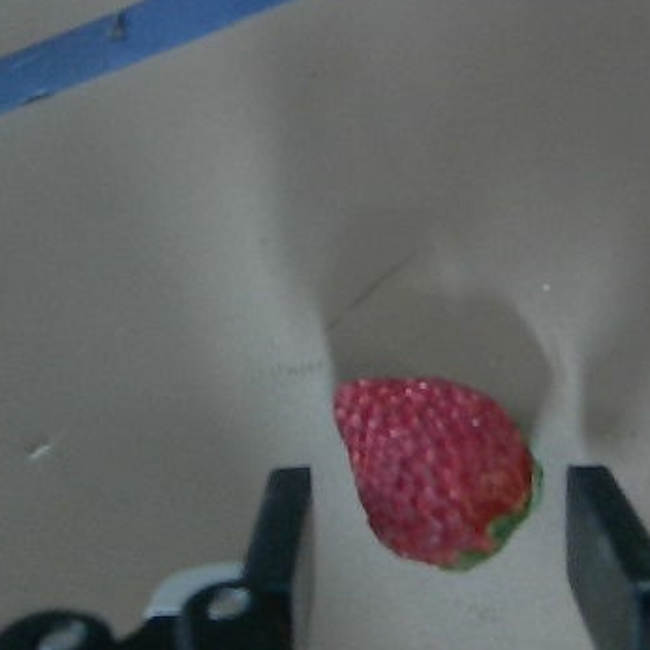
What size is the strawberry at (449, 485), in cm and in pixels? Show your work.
Actual span: about 3.3 cm
Opposite edges: (417, 380), (474, 563)
Span in the image = sqrt((474 - 417)^2 + (563 - 380)^2) = 192 px
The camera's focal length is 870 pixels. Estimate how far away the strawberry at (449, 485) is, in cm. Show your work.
Depth = focal length * actual span / span in the image = 870 * 3.3 / 192 = 15.0 cm
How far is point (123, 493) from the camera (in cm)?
18.3
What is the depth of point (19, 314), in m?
0.178
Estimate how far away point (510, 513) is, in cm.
15.3
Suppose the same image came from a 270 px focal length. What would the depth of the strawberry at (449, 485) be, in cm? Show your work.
Depth = focal length * actual span / span in the image = 270 * 3.3 / 192 = 4.6 cm
